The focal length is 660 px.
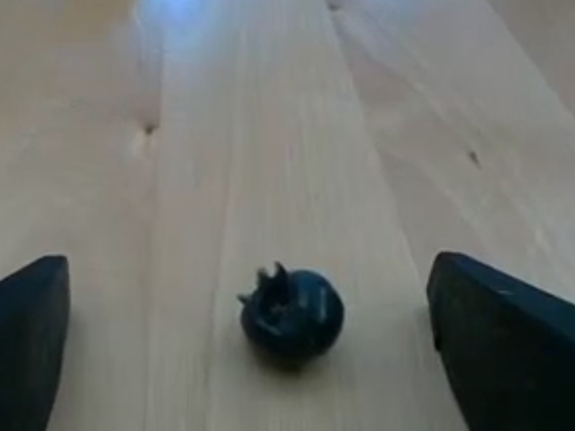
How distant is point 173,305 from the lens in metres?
0.11

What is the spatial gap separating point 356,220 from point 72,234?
5.6 centimetres

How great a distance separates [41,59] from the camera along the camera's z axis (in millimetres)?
167

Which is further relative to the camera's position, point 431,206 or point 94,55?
point 94,55

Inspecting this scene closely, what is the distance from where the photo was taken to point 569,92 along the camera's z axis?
18.0cm

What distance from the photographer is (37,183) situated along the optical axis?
0.13 m

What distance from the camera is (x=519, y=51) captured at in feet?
0.63

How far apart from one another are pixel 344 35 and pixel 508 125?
0.172ft

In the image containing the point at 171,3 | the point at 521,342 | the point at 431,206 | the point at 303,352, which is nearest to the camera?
the point at 521,342

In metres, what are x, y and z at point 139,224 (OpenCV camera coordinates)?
(-0.029, 0.002, 0.127)

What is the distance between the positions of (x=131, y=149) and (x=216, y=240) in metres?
0.03

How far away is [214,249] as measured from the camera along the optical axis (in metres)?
0.12

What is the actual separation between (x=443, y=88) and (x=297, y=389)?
98mm

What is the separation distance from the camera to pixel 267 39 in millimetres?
184

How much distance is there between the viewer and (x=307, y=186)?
14.2cm

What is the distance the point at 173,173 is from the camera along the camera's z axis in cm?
14.0

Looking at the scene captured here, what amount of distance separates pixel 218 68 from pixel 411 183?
60 mm

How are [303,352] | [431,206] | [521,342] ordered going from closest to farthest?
[521,342] → [303,352] → [431,206]

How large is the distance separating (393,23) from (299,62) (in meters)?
0.04

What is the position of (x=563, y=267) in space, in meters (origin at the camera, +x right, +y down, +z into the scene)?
(0.051, 0.009, 0.134)

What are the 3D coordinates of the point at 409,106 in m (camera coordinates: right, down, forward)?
(0.029, -0.027, 0.168)

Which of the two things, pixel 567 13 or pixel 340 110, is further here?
pixel 567 13

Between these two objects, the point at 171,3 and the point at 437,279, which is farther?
the point at 171,3
